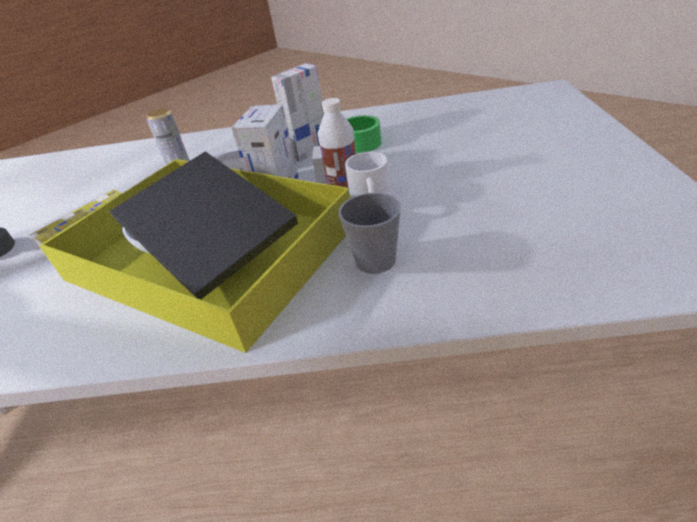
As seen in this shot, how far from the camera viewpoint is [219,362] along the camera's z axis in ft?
1.935

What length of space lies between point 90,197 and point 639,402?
148.2cm

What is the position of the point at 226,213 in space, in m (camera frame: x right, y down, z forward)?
(-0.188, -0.074, 0.711)

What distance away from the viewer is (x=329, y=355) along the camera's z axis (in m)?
0.577

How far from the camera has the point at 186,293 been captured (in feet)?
2.300

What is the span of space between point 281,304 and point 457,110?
72.7 centimetres

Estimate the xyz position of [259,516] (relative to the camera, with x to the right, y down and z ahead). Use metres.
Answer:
(-0.225, 0.643, 1.154)

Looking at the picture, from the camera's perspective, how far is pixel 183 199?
73.6 cm

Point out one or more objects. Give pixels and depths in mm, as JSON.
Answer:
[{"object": "mug", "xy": [368, 177], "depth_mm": 759}, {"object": "box", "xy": [301, 107], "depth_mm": 948}]

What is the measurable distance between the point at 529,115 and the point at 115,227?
0.897 meters

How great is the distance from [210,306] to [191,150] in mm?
695

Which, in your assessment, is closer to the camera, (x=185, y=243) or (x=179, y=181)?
(x=185, y=243)

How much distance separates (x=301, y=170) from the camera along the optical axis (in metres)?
0.971

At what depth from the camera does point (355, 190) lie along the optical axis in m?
0.785

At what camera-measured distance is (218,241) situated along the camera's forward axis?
0.678 meters

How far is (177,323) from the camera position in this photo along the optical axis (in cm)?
64.6

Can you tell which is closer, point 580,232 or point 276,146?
point 580,232

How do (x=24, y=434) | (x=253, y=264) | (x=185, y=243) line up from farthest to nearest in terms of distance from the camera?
(x=24, y=434)
(x=253, y=264)
(x=185, y=243)
